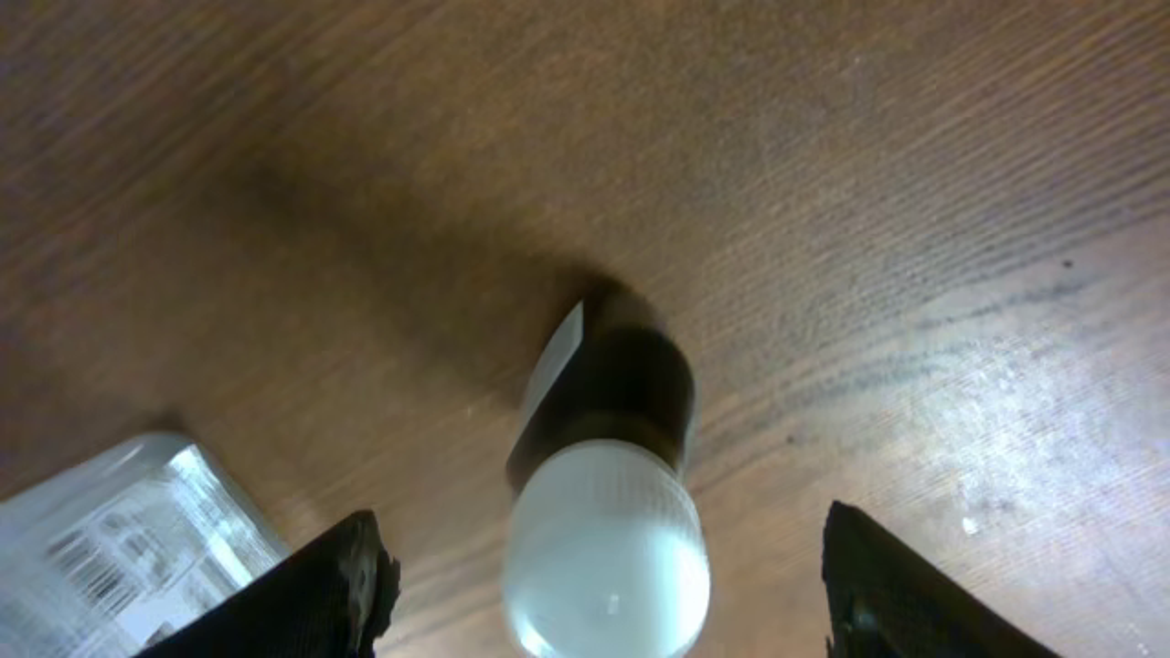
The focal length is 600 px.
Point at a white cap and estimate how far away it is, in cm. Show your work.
Location: (607, 573)
Endpoints: (509, 549), (704, 549)
Size in the image = 704 - 509 = 195 px
Actual size ≈ 2.8 cm
Depth = focal length * actual size / size in the image = 600 * 2.8 / 195 = 8.6 cm
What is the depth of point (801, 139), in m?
0.173
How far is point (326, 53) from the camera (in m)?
0.170
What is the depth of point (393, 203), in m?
0.180
